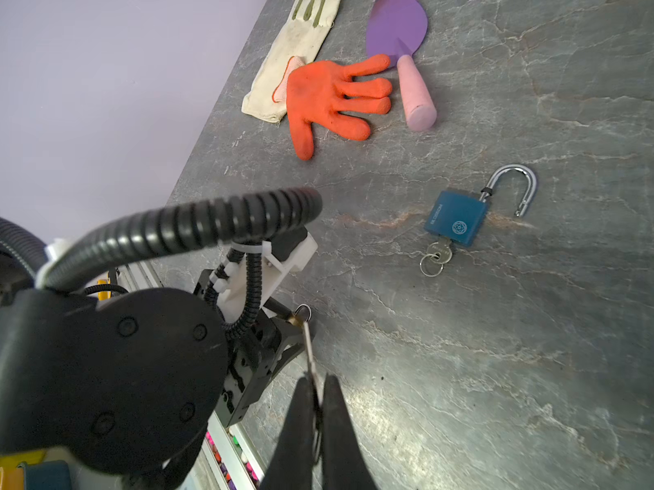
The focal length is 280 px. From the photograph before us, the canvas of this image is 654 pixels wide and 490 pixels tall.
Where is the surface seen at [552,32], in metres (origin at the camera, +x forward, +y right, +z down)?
(0.236, 0.190, -0.168)

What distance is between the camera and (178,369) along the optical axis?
0.106m

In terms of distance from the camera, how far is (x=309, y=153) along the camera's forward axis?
0.350m

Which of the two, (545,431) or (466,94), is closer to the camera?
(545,431)

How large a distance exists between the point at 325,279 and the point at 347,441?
231 millimetres

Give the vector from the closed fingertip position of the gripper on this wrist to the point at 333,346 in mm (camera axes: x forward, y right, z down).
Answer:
(177, 11, 45)

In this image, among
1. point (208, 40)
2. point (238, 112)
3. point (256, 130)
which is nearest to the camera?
point (256, 130)

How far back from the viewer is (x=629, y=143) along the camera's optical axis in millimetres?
192

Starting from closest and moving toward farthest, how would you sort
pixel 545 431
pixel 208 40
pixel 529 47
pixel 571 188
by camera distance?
1. pixel 545 431
2. pixel 571 188
3. pixel 529 47
4. pixel 208 40

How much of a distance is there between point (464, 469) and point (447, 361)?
6.3cm

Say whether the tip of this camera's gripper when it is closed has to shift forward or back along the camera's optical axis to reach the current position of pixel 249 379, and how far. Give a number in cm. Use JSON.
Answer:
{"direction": "forward", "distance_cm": 9.5}

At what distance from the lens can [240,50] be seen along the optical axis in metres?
0.608

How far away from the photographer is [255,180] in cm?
41.7

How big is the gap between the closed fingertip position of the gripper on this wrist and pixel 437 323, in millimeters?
162

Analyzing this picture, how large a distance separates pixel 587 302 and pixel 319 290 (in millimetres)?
208

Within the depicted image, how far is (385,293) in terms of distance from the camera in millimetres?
258

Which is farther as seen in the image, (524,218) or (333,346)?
(333,346)

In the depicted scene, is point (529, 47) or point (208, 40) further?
point (208, 40)

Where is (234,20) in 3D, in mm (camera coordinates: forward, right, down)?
(580, -204, -463)

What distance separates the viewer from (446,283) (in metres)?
0.232

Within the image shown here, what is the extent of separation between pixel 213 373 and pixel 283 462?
6.8cm

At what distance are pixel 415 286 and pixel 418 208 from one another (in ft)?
0.223

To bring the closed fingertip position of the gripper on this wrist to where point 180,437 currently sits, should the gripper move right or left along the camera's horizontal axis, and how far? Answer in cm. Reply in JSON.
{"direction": "left", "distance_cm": 5.0}

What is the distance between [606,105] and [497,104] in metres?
0.070

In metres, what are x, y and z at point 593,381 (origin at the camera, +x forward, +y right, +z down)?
(0.174, 0.158, 0.076)

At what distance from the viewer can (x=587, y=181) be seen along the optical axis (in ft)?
0.652

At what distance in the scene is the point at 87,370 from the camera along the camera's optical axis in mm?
85
